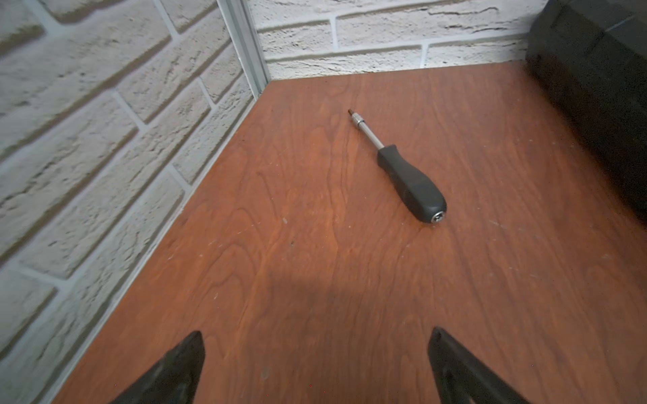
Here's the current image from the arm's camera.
In the image from the wrist camera, what shift lines the gripper up on the small screwdriver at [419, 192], in centimetres?
right: 8.4 centimeters, then up: 1.3 centimeters
Along the gripper's forward direction, how far do the fingertips have left to the small screwdriver, in centimetres?
~11.3 centimeters
